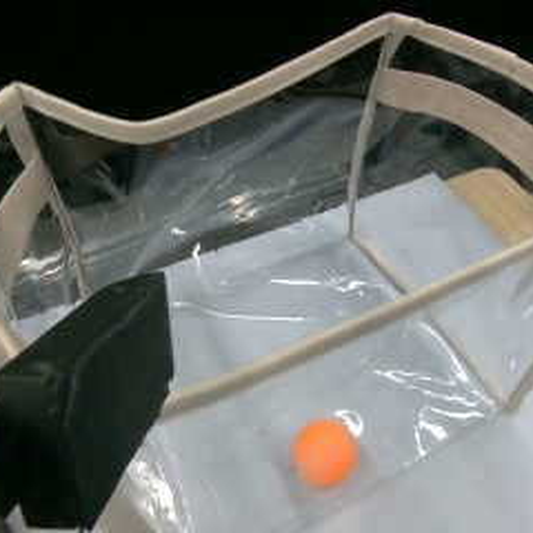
Q1. Measured side to side, is the orange ping-pong ball at (325, 449) larger than 2 centimetres? Return JSON.
A1. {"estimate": true}

Q2. How far back from the lens is the orange ping-pong ball at (325, 449), in cm? Return JSON.
A2. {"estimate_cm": 29.5}

